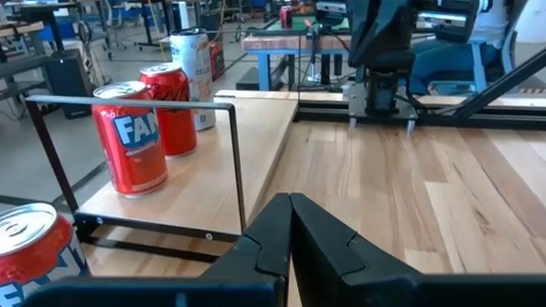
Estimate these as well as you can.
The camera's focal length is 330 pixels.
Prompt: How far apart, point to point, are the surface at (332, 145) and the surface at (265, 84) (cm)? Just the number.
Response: 131.4

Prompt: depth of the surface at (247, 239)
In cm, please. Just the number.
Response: 7.2

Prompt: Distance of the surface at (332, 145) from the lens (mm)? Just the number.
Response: 587

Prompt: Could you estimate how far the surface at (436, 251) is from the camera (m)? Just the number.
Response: 0.360

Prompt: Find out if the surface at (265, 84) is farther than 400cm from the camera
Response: No

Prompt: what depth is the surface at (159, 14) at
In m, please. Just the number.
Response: 4.886

